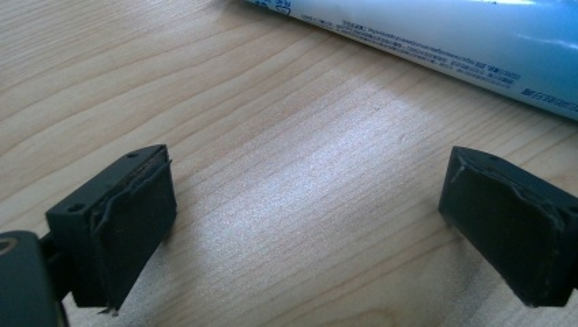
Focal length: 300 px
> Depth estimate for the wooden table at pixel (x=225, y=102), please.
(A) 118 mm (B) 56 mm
A
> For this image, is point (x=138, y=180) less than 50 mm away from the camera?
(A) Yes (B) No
B
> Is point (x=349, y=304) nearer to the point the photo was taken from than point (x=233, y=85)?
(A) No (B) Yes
B
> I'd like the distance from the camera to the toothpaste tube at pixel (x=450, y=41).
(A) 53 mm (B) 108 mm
B
